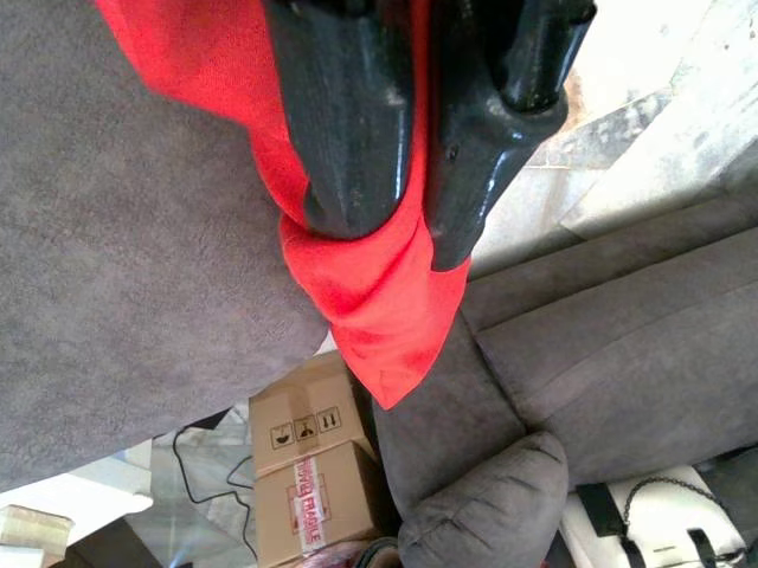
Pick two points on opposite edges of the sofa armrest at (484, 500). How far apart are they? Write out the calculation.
Physical span ≈ 20.9 cm
Opposite edges: (425, 500), (564, 500)
Span in pixels = 564 − 425 = 139 px
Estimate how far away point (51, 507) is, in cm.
69.6
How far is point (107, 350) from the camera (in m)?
0.226
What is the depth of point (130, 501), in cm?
74.2
